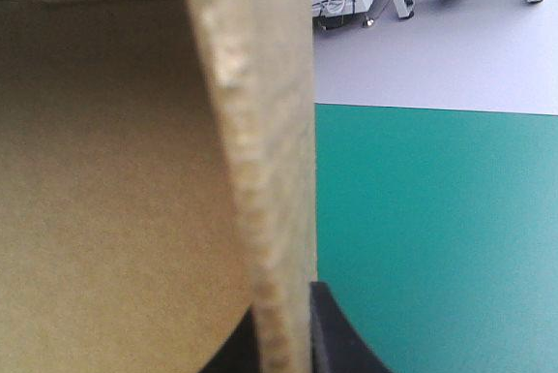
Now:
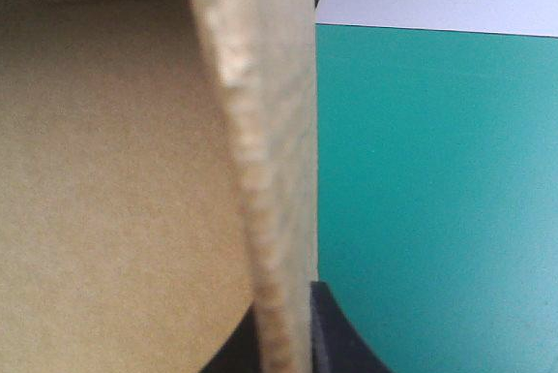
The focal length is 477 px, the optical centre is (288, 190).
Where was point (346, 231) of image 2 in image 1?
[344, 243]
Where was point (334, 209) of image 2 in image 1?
[334, 229]
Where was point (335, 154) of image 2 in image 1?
[333, 191]
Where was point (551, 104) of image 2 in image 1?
[482, 150]
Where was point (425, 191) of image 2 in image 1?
[399, 212]
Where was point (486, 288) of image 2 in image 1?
[443, 272]
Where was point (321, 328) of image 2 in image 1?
on the gripper
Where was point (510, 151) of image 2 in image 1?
[456, 182]
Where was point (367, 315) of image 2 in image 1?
[361, 298]
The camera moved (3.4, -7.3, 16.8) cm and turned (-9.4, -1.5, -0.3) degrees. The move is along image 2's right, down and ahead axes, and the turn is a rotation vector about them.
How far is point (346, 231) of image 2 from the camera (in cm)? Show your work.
Match in image 1: (344, 243)
Lens distortion: small
With the camera's turn undone = (344, 243) rotated by (9.4, 1.5, 0.3) degrees = (356, 165)
Parallax in y = 165 - 231 = -66 px
Pixels from centre = 165 - 190 = -25 px
Depth = (focal length * move down - pixels from centre * move ahead) / parallax = (477 * (-7.3) - (-25) * 16.8) / (-66) = (-3482.1 - (-420)) / (-66) = -3062.1 / (-66) = 46.4 cm
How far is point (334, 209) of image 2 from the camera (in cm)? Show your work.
Match in image 1: (334, 229)
Lens distortion: small
With the camera's turn undone = (334, 229) rotated by (9.4, 1.5, 0.3) degrees = (347, 151)
Parallax in y = 151 - 209 = -58 px
Pixels from centre = 151 - 190 = -39 px
Depth = (focal length * move down - pixels from centre * move ahead) / parallax = (477 * (-7.3) - (-39) * 16.8) / (-58) = (-3482.1 - (-655.2)) / (-58) = -2826.9 / (-58) = 48.7 cm
